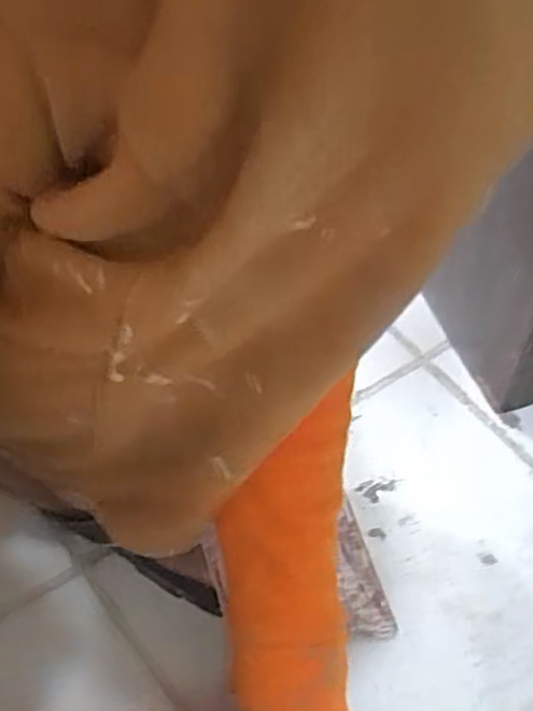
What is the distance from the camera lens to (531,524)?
51.2 centimetres

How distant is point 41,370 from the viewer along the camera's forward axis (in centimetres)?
24.5

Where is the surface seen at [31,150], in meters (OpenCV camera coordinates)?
(-0.048, -0.040, 0.173)

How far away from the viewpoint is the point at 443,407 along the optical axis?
58.4cm

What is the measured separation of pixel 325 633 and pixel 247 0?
296 mm

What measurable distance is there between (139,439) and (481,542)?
0.298m

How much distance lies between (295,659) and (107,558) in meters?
0.195

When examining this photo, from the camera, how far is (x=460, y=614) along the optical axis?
0.470 metres

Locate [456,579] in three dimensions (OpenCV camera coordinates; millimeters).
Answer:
(127, 150, 485)

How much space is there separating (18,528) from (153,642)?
12.6cm

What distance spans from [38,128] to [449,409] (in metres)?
0.463

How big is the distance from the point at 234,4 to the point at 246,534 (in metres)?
0.262

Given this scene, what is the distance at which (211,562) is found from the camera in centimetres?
44.9

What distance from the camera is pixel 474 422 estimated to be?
22.39 inches

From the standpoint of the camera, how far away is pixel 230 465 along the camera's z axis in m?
0.298

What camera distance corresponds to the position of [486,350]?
1.824 feet

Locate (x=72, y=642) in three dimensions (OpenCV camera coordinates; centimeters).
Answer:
(-12.1, 17.9, 45.6)

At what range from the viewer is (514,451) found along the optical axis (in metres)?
0.556
